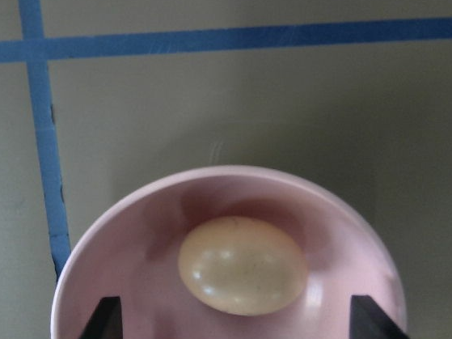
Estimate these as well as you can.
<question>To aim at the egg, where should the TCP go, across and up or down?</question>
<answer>3 mm to the right, then 18 mm up</answer>
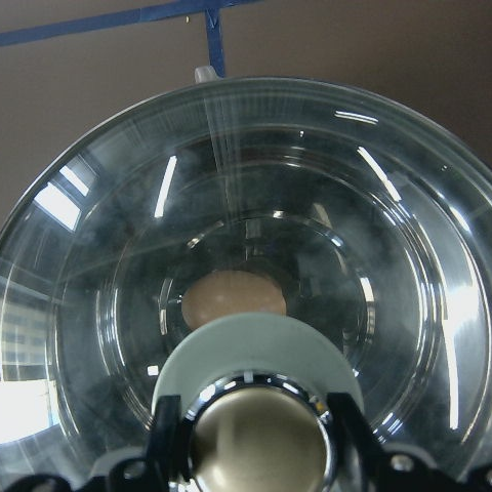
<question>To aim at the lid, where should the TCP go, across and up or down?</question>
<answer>41 mm to the right, then 78 mm up</answer>
